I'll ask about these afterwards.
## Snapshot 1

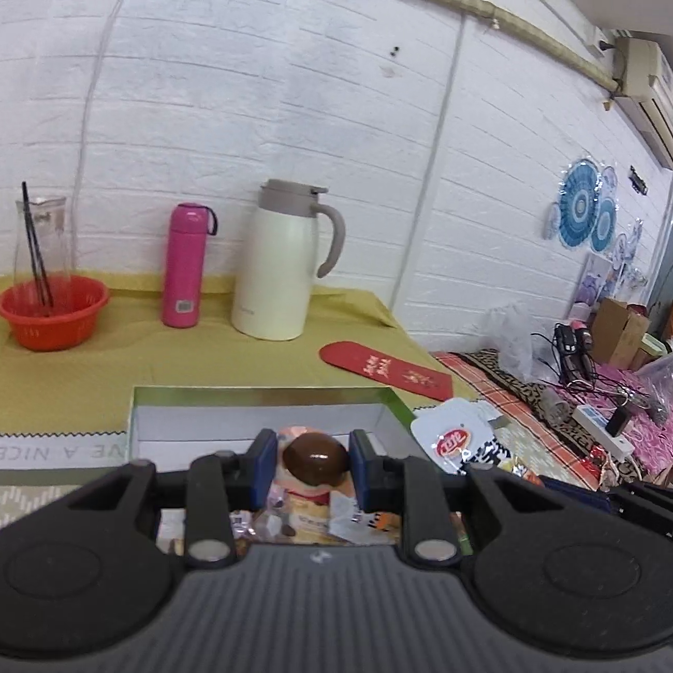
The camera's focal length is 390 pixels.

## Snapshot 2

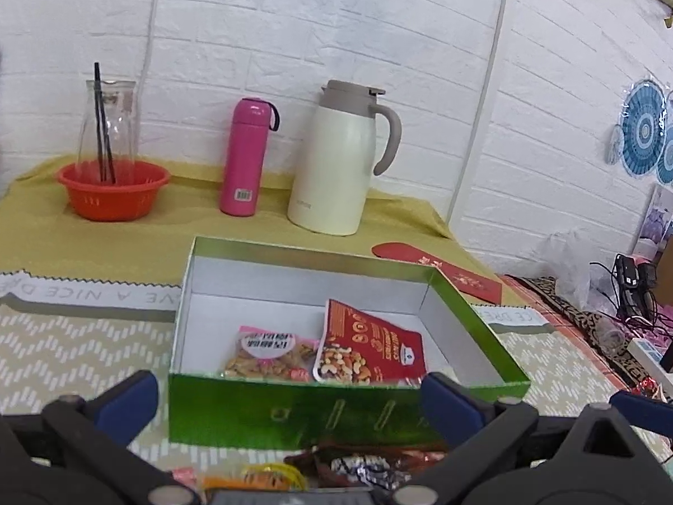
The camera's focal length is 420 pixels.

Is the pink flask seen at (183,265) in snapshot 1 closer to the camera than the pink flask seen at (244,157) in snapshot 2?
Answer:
Yes.
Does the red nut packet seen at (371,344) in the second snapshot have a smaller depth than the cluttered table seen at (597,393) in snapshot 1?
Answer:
Yes.
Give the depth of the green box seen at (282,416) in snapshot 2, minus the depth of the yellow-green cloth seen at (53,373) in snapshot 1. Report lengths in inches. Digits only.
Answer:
-5.5
